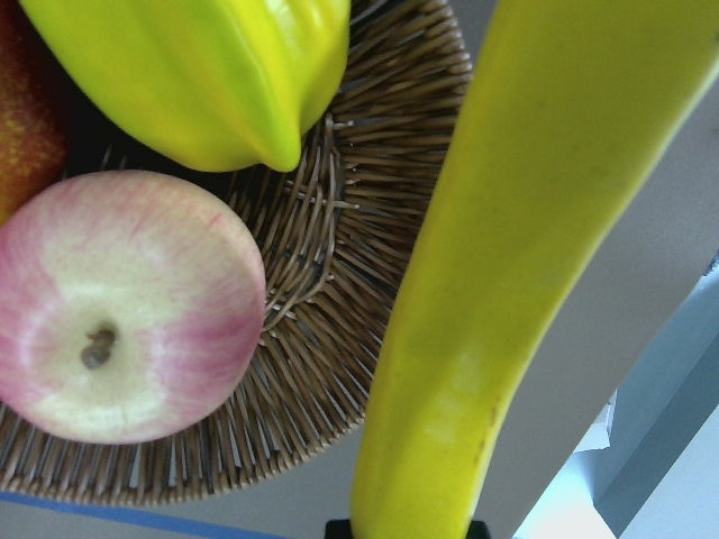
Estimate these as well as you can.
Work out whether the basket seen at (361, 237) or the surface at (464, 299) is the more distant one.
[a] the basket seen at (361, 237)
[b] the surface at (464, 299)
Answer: [a]
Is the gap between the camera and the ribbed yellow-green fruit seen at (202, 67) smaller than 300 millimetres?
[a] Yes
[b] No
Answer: [a]
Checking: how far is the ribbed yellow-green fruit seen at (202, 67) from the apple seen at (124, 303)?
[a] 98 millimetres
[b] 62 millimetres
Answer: [b]
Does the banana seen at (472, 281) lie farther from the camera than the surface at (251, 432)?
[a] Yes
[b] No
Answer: [b]
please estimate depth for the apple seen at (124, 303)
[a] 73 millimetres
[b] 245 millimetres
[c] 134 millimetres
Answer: [c]
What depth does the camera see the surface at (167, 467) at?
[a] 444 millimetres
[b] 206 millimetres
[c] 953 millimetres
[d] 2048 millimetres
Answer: [b]
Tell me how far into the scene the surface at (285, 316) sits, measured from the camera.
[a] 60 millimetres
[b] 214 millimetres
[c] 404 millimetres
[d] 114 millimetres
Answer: [b]
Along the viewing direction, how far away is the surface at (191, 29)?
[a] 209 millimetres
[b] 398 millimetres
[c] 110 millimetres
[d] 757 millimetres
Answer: [c]
